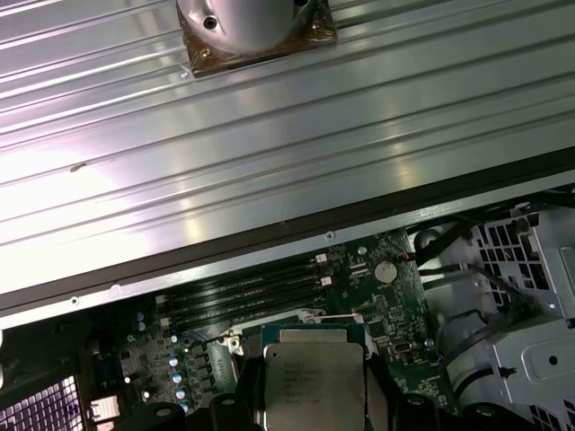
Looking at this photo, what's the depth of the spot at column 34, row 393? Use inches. 9.7 inches
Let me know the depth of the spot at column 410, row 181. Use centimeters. 36.4 centimeters
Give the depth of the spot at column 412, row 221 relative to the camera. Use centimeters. 18.5 centimeters
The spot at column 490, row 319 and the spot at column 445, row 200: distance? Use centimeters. 20.2 centimeters
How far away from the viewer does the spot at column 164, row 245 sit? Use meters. 0.367 meters
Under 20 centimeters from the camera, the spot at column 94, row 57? nope
